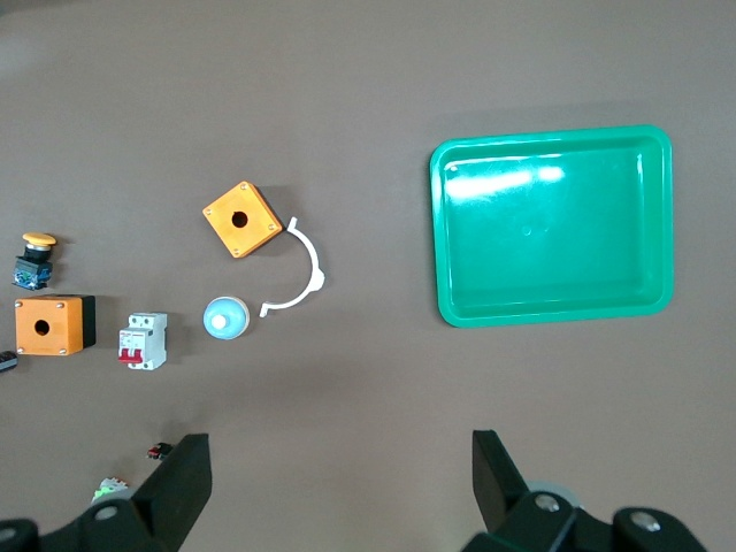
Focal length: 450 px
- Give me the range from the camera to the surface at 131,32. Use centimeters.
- 63.0 cm.
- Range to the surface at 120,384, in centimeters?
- 67.8 cm.
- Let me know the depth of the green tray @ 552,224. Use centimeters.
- 64.4 cm.
